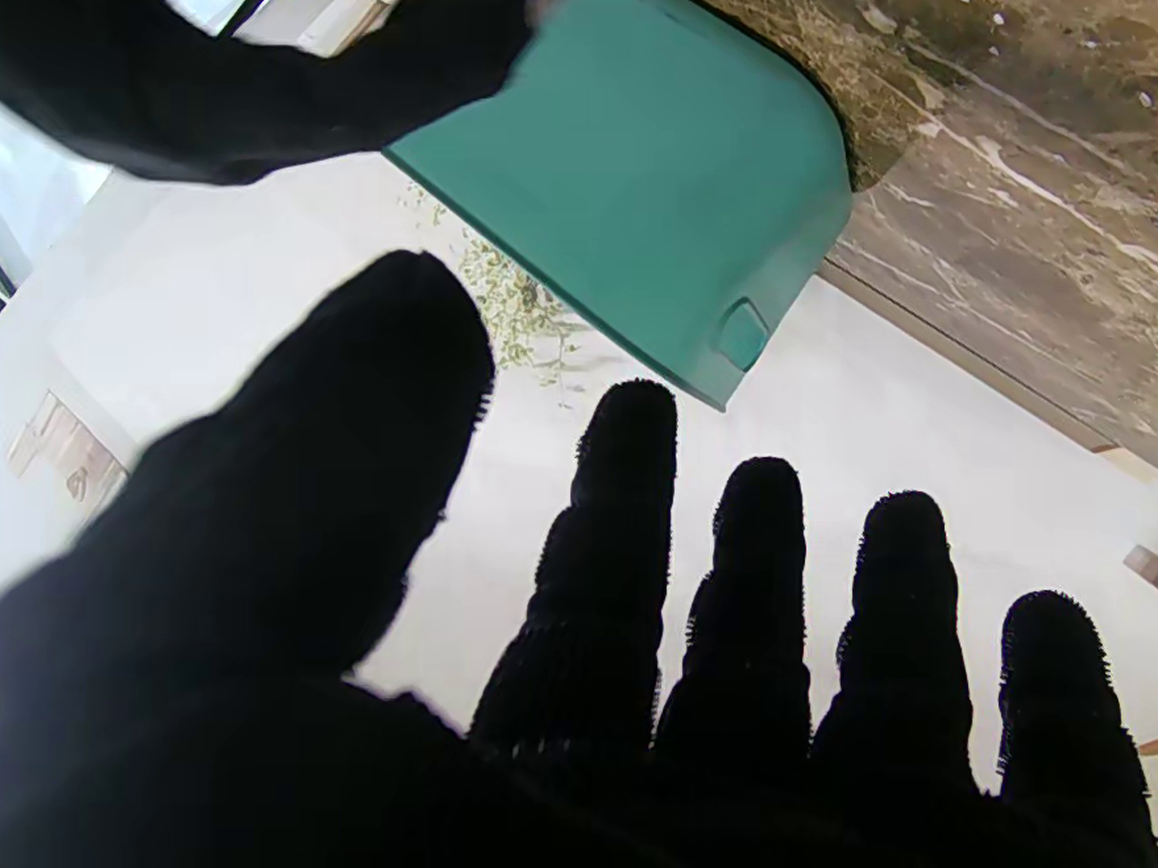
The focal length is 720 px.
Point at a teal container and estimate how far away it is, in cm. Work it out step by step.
Position in the image: (643, 171)
Edge pixels: (537, 277), (711, 13)
Size in the image = √((711 - 537)² + (277 - 13)²) = 316 px
Real size ≈ 14.3 cm
Distance = focal length × real size / size in the image = 720 × 14.3 / 316 = 32.6 cm
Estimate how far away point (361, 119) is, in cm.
17.0
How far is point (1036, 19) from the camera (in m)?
0.207
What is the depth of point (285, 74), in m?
0.162
